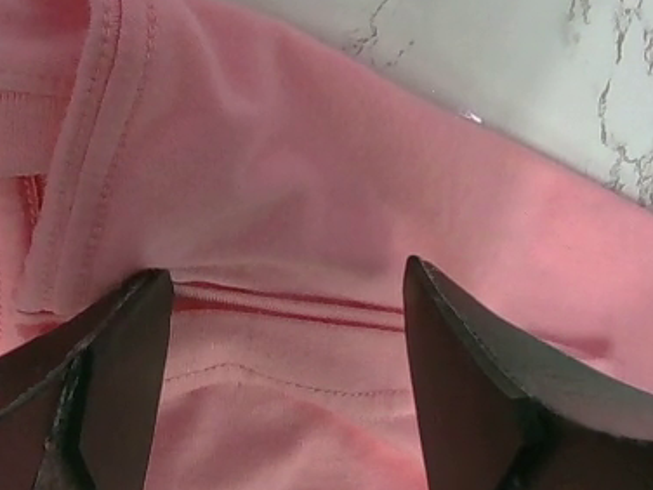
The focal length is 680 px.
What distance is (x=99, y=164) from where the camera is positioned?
4.64 inches

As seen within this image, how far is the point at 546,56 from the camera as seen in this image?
0.16 meters

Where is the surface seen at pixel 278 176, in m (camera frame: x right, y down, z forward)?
(-0.010, -0.014, 0.140)

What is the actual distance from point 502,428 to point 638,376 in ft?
0.56

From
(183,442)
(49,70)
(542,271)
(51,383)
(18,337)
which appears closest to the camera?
(51,383)

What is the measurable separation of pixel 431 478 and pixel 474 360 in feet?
0.13

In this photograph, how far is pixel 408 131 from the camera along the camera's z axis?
0.15m

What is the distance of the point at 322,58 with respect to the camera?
0.449 ft

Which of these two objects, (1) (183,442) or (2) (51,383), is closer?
(2) (51,383)

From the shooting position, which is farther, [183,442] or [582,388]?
[183,442]

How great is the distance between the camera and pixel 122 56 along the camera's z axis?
10.9 centimetres

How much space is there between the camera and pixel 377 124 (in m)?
0.15

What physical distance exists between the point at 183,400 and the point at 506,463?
0.10 meters

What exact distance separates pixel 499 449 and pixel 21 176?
9.6cm

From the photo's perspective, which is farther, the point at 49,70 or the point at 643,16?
the point at 643,16

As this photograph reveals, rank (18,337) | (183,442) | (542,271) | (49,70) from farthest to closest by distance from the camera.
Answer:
1. (542,271)
2. (183,442)
3. (18,337)
4. (49,70)

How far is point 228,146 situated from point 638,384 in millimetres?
171

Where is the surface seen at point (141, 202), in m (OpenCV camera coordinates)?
(-0.035, -0.008, 0.126)

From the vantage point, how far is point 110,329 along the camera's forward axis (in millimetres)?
101

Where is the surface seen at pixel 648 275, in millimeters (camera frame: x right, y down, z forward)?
(97, 9, 211)

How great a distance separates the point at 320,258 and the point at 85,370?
0.07 meters

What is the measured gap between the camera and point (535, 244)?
0.599 ft

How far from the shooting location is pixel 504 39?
157 mm
